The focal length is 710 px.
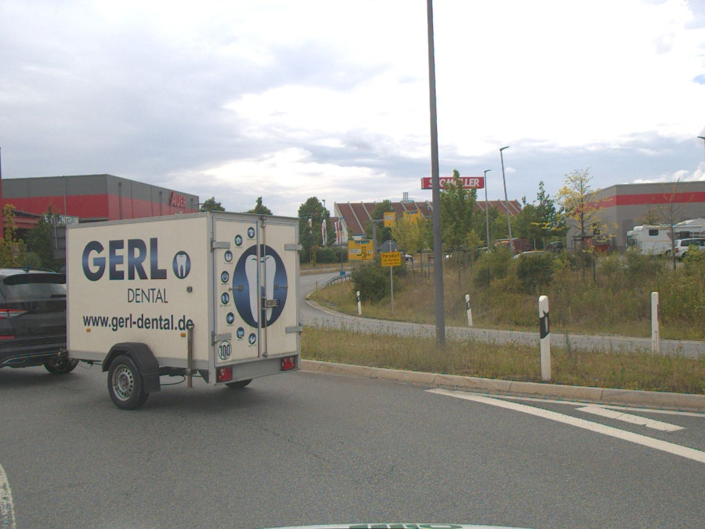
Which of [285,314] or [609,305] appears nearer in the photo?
[285,314]

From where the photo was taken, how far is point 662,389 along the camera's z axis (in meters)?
7.88

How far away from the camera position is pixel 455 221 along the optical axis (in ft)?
147

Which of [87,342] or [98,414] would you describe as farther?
[87,342]

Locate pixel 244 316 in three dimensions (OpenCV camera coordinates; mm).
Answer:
(-1126, 522, 7461)

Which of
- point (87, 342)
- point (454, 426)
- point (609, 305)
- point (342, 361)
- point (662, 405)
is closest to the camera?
point (454, 426)

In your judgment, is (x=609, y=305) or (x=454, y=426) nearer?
(x=454, y=426)

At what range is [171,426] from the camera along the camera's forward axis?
23.4 ft

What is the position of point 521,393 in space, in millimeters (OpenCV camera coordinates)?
(1974, 1443, 8298)

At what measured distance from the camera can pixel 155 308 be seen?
26.5 ft

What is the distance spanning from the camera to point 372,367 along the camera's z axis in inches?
400

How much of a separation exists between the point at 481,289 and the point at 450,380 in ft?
72.5

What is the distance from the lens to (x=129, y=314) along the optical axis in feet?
27.2

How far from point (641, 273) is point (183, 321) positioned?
66.7 feet

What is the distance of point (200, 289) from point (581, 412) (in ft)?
13.5

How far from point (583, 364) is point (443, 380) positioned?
1.95 metres

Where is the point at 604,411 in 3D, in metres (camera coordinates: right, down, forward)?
(2.55, 1.42, 7.16)

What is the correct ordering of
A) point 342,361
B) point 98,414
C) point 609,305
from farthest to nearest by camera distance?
1. point 609,305
2. point 342,361
3. point 98,414

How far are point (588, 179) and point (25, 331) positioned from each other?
23.2m

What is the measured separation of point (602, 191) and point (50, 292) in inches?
901

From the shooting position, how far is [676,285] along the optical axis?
73.2 ft

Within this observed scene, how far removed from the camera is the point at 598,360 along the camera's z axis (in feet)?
31.8

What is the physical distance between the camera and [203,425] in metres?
7.12
